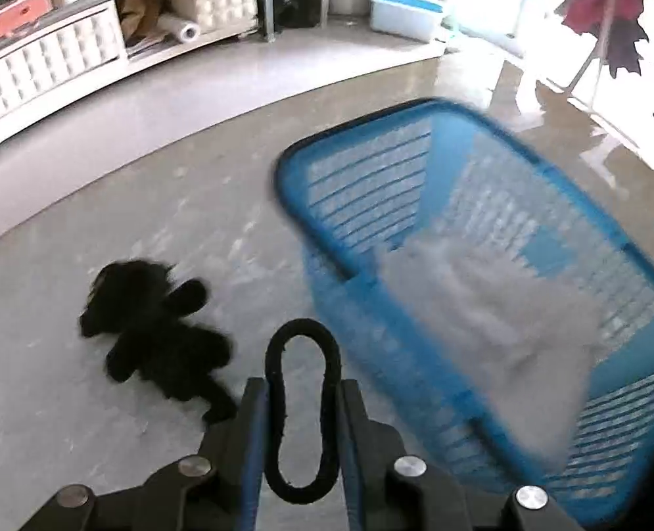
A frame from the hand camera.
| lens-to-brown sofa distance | Not visible |
| distance camera to pixel 264,265 | 337 mm |
| floor (x, y) | 31,435 |
| black plush toy position in the image | 163,336 |
| lens-to-pixel 159,296 distance | 261 mm |
